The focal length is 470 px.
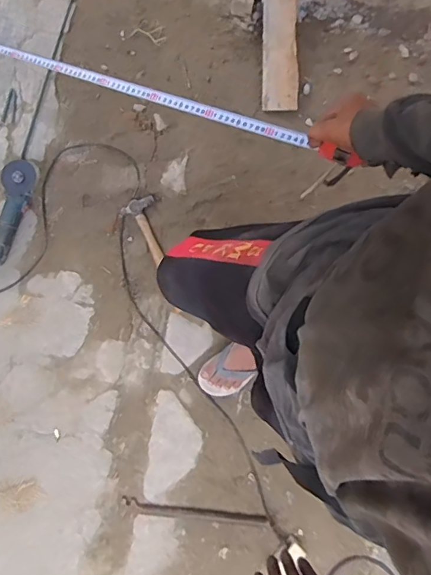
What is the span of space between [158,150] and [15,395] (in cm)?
82.5

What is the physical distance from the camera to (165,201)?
4.582 ft

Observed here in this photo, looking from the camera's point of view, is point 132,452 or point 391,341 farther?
point 132,452

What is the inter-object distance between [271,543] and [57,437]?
646mm

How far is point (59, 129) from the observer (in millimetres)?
1401

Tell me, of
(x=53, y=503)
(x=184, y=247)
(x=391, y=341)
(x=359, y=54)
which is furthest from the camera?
(x=359, y=54)

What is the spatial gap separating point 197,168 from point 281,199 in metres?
0.28

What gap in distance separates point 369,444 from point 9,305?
125.8 cm

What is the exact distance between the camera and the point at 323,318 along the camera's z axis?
354mm

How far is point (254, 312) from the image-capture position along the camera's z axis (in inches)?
24.07

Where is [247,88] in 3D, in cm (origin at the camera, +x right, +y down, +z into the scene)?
(10.5, -64.7, 146.8)

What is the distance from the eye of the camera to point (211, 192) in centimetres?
142.8

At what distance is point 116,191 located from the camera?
139.6cm

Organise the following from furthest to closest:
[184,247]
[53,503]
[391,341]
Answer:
1. [53,503]
2. [184,247]
3. [391,341]

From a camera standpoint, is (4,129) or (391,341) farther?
(4,129)

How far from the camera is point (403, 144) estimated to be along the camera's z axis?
499mm

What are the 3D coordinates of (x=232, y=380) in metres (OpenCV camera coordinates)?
(0.044, 0.254, 1.390)

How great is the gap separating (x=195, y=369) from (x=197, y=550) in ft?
1.55

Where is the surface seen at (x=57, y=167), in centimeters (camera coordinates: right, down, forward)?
(-48.6, -37.1, 139.0)

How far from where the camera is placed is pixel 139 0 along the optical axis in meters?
1.43

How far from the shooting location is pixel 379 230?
32.0cm

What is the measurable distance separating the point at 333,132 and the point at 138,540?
1222 millimetres
